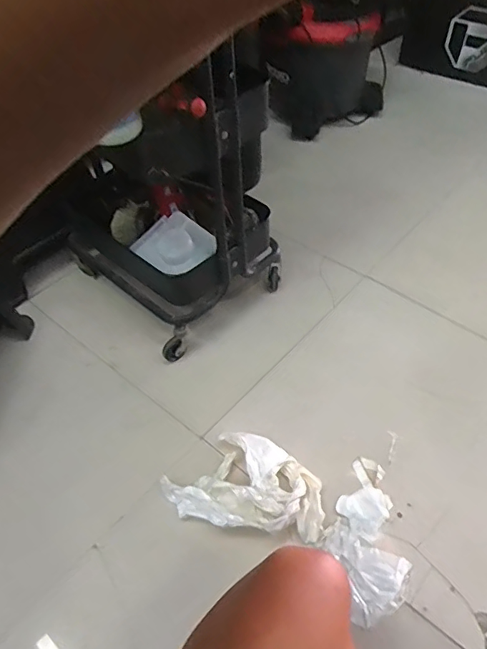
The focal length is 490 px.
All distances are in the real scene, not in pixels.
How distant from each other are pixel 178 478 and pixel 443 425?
547mm

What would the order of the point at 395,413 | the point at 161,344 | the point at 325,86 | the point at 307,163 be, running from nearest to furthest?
the point at 395,413, the point at 161,344, the point at 325,86, the point at 307,163

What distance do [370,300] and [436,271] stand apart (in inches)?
12.19

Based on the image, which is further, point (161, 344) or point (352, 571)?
point (161, 344)

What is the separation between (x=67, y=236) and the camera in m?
1.397

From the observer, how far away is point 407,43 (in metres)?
2.068

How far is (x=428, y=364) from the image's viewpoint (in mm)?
1104

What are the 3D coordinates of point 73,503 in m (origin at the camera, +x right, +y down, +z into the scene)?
(-0.309, 0.327, 0.911)

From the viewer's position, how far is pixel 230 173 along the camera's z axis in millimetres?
927

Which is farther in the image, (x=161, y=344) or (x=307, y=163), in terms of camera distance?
(x=307, y=163)

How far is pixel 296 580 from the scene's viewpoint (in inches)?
20.44

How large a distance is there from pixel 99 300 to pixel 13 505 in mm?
503

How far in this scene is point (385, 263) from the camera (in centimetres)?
141.8

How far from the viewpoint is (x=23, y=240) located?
132.0 cm

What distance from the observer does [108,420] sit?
99.7cm

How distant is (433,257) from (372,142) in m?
0.614

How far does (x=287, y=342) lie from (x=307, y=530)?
1.508 ft

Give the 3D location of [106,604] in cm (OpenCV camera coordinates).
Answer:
(-22.5, 46.2, 81.7)

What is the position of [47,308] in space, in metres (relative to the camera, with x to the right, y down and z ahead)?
(-0.492, -0.039, 1.274)

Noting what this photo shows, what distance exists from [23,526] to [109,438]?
0.206 m

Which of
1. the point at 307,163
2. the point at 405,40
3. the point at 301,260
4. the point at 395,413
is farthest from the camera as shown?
the point at 405,40

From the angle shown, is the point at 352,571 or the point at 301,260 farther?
the point at 301,260

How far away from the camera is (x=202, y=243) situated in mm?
1057
